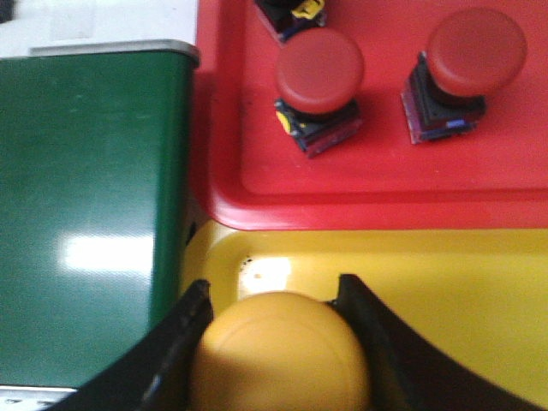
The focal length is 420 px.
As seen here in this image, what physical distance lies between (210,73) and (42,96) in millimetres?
82

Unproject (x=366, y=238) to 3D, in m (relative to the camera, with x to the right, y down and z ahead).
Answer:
(0.048, 0.022, 0.215)

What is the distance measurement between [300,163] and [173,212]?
0.291 feet

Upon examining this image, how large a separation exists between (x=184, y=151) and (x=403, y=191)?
12.2 centimetres

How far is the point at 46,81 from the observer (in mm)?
198

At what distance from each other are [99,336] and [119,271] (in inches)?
1.07

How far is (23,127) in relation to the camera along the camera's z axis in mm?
196

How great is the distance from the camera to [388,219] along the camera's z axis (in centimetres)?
20.4

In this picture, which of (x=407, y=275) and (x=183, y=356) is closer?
(x=183, y=356)

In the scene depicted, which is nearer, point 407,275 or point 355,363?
point 355,363

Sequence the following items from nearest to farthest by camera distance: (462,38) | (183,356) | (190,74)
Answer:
(183,356), (462,38), (190,74)

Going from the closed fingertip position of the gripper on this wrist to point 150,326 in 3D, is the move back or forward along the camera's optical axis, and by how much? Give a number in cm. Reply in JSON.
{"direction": "forward", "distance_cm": 5.8}

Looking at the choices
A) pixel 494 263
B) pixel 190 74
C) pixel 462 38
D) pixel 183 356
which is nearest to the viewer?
pixel 183 356

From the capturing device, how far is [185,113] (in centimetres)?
19.5

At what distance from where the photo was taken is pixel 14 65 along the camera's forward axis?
201mm

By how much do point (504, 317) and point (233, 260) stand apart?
0.146 metres

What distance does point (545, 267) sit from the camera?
0.223m

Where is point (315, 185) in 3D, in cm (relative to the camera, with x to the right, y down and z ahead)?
(2.5, -0.6, 24.1)

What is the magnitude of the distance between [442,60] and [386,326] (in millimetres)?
124

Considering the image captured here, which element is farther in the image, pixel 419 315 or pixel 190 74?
pixel 419 315

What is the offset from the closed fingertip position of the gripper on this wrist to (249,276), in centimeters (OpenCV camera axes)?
(-1.5, 1.4, 12.3)

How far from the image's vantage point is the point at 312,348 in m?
0.087

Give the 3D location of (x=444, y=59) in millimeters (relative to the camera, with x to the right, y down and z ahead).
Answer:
(69, -54, 169)

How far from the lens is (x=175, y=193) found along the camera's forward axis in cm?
18.7

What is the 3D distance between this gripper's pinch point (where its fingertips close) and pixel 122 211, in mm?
99

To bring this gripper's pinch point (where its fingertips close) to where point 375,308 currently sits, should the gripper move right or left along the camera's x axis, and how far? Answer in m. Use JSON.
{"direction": "right", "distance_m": 0.020}

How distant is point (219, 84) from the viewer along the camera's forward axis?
23.1cm
